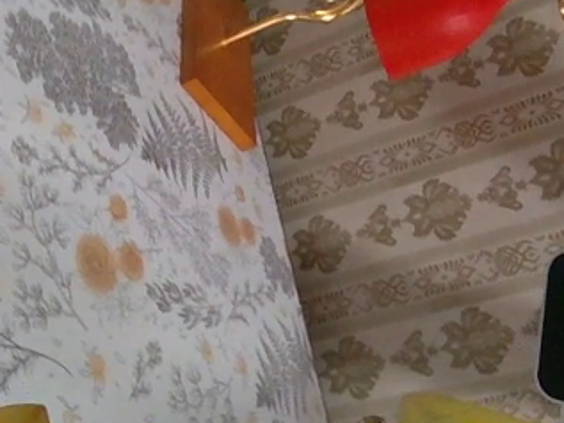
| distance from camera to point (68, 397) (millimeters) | 381 |
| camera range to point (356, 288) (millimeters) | 786 |
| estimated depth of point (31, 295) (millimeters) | 376 |
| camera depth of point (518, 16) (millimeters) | 759 |
